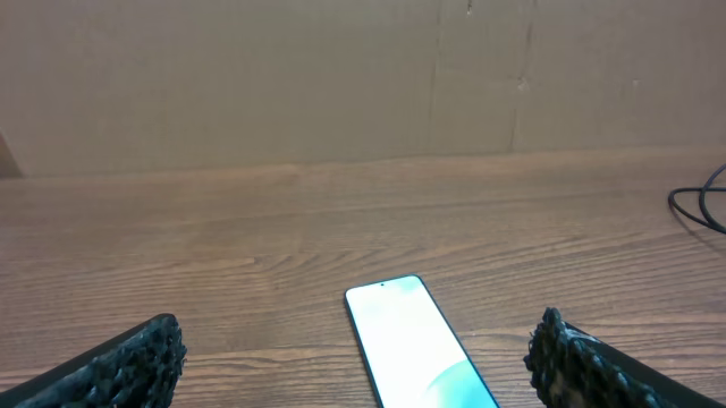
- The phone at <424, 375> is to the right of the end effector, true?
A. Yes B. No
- A. Yes
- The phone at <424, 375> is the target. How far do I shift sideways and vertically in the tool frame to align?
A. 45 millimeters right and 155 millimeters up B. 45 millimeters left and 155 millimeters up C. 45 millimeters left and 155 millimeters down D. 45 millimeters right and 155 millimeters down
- D. 45 millimeters right and 155 millimeters down
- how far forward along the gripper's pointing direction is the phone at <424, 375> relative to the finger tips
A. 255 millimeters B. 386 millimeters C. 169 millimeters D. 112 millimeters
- D. 112 millimeters
